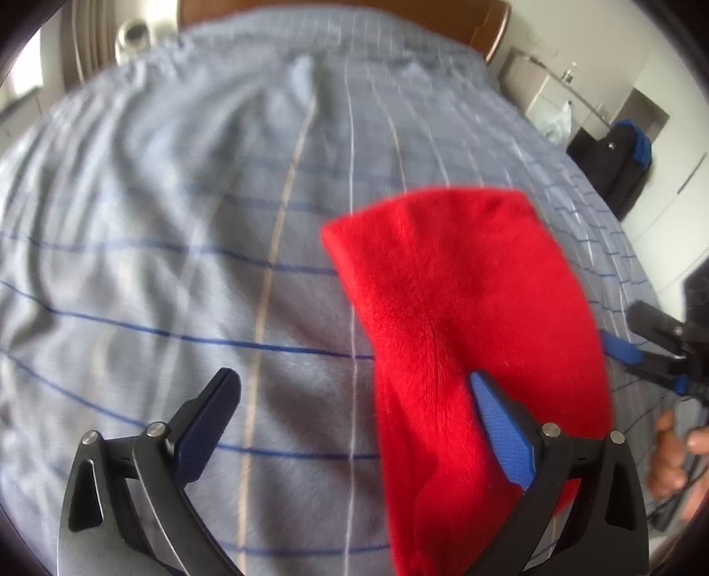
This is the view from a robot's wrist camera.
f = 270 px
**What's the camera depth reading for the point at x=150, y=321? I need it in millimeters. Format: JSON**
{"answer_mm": 113}

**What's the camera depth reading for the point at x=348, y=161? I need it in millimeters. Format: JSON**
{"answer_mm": 214}

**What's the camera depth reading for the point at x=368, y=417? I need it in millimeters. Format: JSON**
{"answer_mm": 116}

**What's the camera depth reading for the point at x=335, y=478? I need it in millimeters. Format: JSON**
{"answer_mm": 98}

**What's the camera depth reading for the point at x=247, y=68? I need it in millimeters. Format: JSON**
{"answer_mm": 335}

